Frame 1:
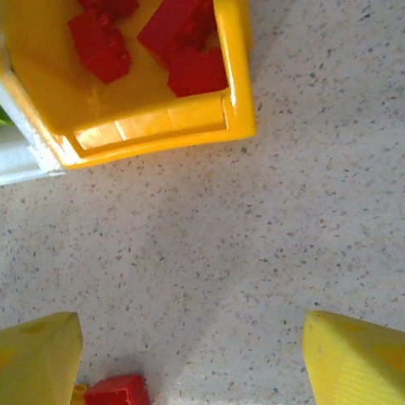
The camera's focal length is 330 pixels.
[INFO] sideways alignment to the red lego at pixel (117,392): 1.7 inches left
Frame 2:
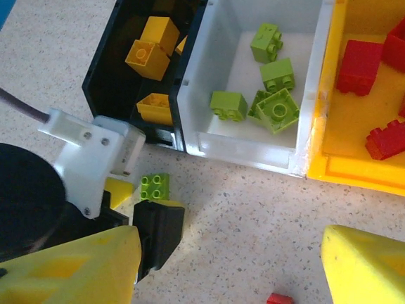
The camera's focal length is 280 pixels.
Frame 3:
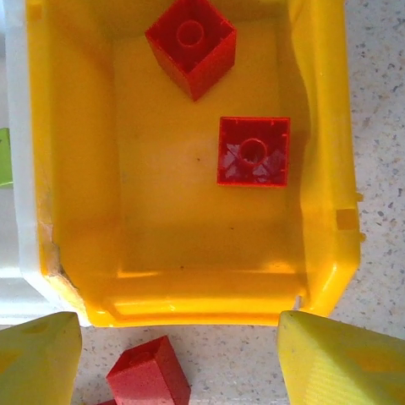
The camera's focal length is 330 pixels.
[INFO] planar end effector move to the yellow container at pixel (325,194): 2.1 inches right and 0.9 inches up
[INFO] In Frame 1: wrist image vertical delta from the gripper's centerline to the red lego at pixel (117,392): 4.6 inches down
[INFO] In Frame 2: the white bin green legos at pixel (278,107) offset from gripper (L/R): 1.8 inches right
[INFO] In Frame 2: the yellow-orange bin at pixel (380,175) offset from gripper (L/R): 4.8 inches right
